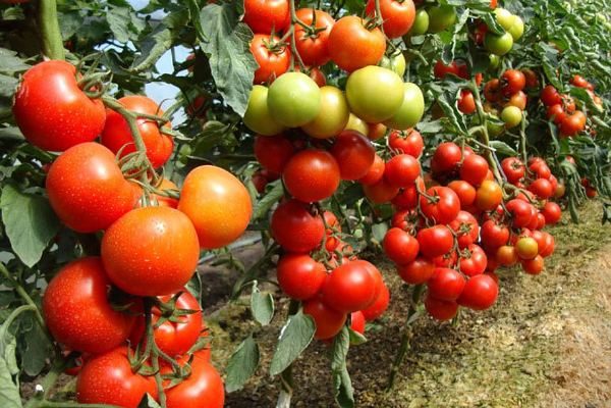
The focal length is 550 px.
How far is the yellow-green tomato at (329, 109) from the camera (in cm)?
67.6
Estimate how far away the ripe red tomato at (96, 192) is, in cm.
45.0
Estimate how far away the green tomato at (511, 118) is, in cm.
163.1
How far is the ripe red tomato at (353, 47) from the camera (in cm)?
65.7
